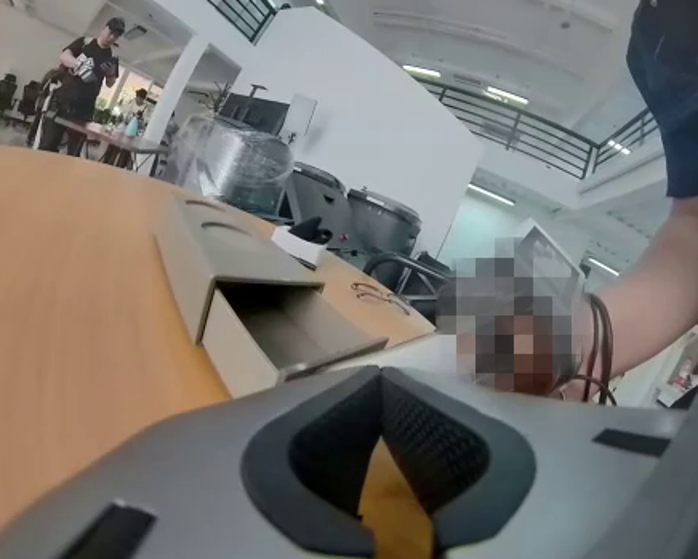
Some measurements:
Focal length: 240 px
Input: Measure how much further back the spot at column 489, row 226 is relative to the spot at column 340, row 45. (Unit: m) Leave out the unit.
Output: 2.01
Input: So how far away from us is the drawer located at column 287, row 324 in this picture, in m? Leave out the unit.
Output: 0.29
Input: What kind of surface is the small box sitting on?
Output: A light brown wooden tabletop.
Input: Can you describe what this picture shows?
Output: A gripper is in front of a small box with an open drawer on a wooden table, with a person's arm on the right and another person standing in the background.
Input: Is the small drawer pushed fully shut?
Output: No, it is pulled open.
